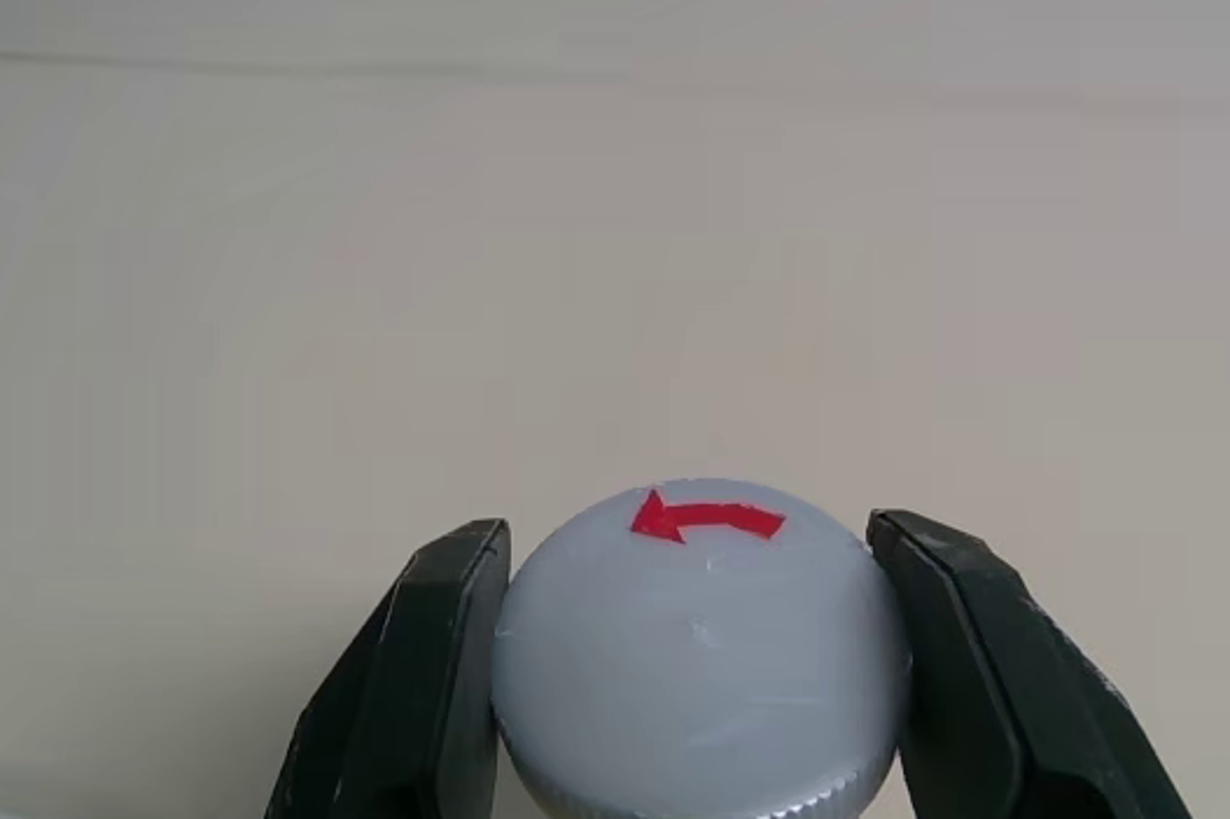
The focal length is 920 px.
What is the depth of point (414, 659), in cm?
9.0
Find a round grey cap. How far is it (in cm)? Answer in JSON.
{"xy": [703, 682], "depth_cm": 10.1}
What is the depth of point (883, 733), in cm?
9.9
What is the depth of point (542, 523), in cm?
21.6
